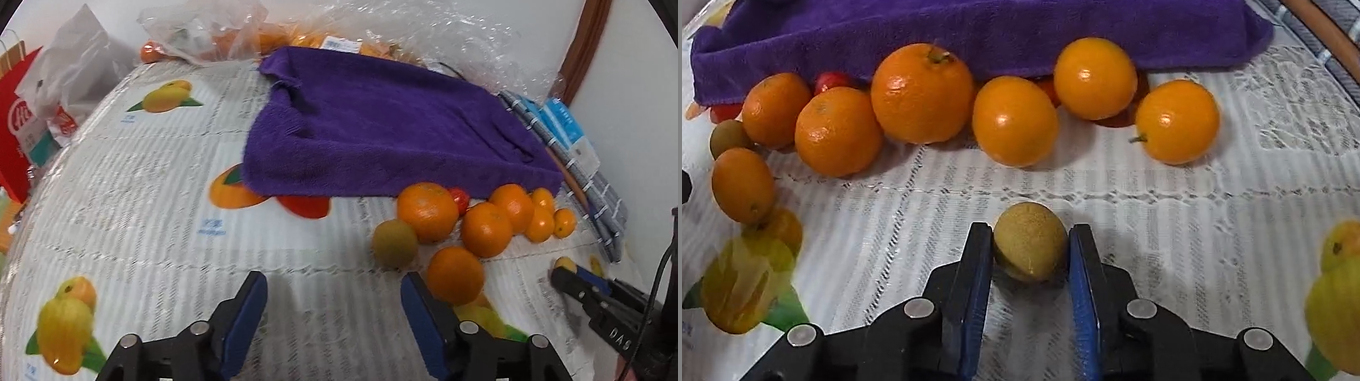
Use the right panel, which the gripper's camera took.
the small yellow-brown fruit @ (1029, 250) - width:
0.022 meters
